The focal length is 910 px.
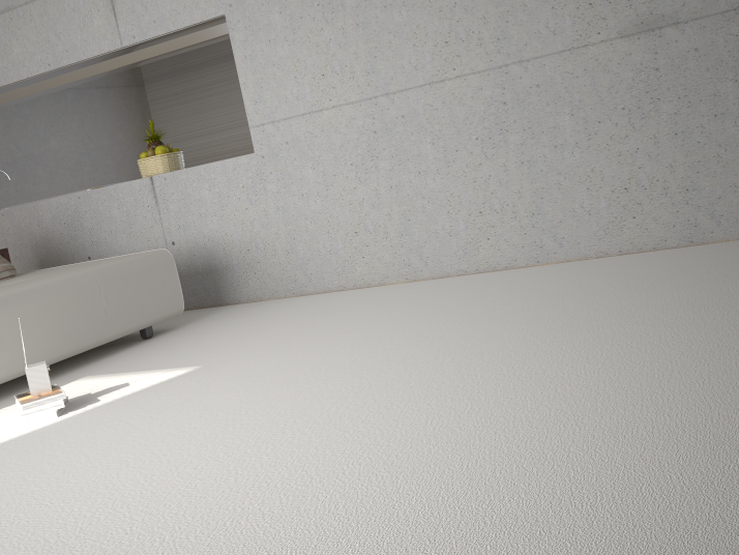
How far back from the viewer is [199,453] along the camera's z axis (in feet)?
9.96

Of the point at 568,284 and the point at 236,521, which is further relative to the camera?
the point at 568,284

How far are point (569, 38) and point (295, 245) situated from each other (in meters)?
2.27

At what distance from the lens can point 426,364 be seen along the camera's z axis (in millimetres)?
3567

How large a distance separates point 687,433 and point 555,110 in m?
3.16

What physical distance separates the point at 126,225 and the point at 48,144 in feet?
13.0

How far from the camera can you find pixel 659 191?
499 cm

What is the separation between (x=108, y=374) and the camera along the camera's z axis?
15.8 ft

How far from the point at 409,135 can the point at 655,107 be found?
1483 mm

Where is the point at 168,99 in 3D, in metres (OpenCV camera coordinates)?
(-2.57, -2.26, 11.53)

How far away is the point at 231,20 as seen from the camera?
19.8 ft

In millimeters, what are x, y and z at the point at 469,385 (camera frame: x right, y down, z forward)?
(340, 366, 3152)

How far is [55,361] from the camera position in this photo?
5.00m

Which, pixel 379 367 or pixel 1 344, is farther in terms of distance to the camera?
pixel 1 344

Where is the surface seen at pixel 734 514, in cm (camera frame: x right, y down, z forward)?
(72, 46, 184)

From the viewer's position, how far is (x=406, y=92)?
5557mm

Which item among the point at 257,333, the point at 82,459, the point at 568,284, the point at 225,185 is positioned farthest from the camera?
the point at 225,185

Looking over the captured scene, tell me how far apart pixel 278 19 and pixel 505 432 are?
4.00 m

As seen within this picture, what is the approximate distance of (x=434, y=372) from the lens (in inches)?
135

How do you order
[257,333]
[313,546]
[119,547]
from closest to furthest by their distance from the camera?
1. [313,546]
2. [119,547]
3. [257,333]

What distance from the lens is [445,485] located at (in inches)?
90.9

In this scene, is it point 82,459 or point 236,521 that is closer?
point 236,521

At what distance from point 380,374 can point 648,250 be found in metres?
2.20
